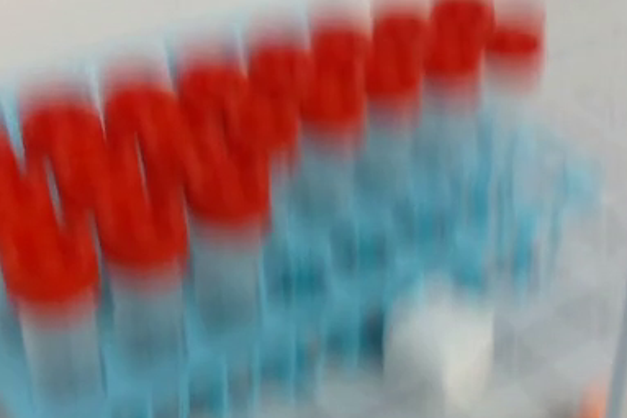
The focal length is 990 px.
- Quick check: the red-capped test tube at [49, 264] wider than 1 centimeter? True or false?
- true
- What's the camera depth reading for the red-capped test tube at [49, 264]? Use cm.
- That's 31.7 centimeters.
